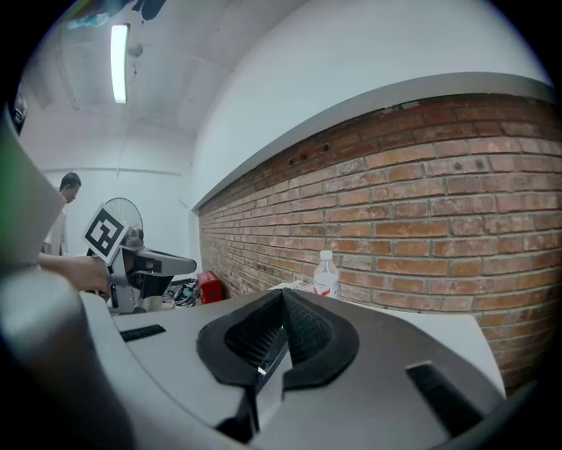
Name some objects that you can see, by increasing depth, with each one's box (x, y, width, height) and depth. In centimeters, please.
clear plastic bottle: [313, 250, 26, 48], 32.2 cm
red box: [197, 271, 26, 33], 116.6 cm

